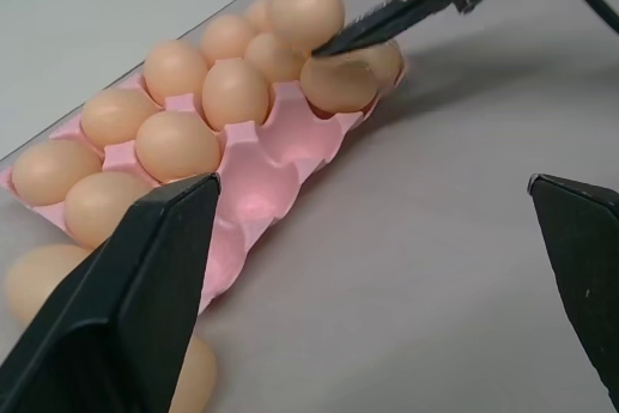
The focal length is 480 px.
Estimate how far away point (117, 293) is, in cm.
6.1
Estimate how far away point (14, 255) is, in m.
0.245
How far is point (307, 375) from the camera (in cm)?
20.7
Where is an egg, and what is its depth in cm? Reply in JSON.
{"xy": [52, 164], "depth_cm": 23.3}
